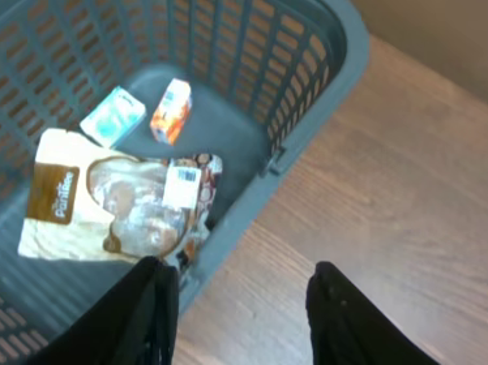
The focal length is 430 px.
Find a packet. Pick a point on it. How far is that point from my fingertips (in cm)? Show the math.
Where the fingertips would meet: at (233, 281), depth ≈ 9.5 cm
Packet: at (98, 219), depth ≈ 49.2 cm
Forward = object depth − fingertip depth = 49.2 − 9.5 = 39.7 cm
Right of the fingertips ≈ -16.1 cm
Down from the fingertips ≈ 6.9 cm
Total distance = √(forward² + right² + down²) = √(39.7² + (-16.1)² + 6.9²) = 43.4 cm
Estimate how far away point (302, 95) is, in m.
0.450
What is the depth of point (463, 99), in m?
0.676
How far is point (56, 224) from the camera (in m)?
0.494
